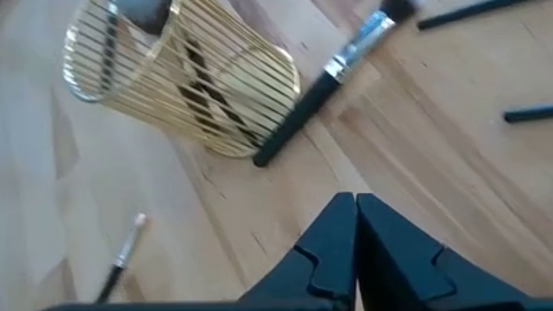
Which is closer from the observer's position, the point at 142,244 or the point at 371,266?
the point at 371,266

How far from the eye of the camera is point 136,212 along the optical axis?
1.058 ft

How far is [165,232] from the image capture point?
300 millimetres

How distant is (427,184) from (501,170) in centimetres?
3.4

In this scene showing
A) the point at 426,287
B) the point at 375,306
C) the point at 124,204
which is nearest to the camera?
the point at 426,287

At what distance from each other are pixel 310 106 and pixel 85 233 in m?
0.21

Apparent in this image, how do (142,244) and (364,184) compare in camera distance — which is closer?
(364,184)

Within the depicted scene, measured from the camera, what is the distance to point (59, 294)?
1.133 feet

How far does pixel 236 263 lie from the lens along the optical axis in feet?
0.85

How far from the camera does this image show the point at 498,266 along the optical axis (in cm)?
18.0

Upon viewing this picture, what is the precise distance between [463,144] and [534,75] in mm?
45

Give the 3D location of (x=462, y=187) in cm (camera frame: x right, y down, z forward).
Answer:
(8.7, 1.5, 19.7)

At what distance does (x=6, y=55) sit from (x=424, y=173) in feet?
1.68

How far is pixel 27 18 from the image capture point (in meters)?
0.53

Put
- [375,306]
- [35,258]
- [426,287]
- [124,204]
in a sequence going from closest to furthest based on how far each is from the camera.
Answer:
[426,287] < [375,306] < [124,204] < [35,258]

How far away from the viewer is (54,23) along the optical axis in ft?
1.58

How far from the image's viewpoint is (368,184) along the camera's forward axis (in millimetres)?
225

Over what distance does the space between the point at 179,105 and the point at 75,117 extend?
0.22 m

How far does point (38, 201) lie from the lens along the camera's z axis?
398mm

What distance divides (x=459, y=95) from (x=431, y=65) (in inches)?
0.96

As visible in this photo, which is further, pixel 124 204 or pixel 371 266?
pixel 124 204

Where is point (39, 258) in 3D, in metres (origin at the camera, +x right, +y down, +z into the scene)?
(-0.189, 0.082, 0.373)

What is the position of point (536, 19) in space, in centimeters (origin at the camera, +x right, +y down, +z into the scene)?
(12.6, -6.6, 19.6)
